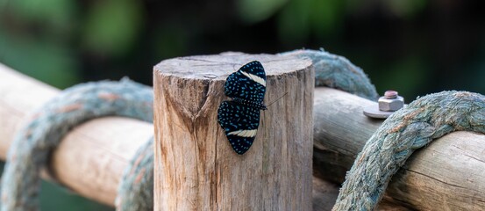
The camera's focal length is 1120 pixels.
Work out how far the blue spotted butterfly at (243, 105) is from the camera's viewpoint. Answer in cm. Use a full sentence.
From where the picture was taken, the blue spotted butterfly at (243, 105) is about 82.9 cm away.
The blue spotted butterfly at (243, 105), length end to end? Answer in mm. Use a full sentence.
At its longest, the blue spotted butterfly at (243, 105) measures roughly 68 mm.
